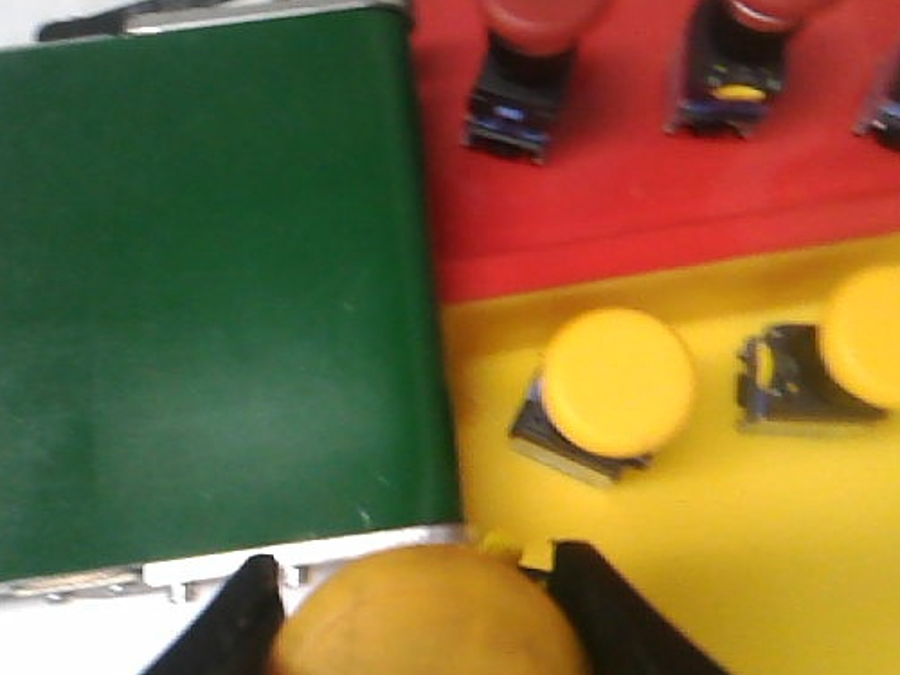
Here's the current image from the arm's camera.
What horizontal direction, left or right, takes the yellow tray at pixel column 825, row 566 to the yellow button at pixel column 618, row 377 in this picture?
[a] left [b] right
[a]
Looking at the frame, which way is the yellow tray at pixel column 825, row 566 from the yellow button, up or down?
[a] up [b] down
[b]
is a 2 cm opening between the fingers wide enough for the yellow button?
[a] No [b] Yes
[a]
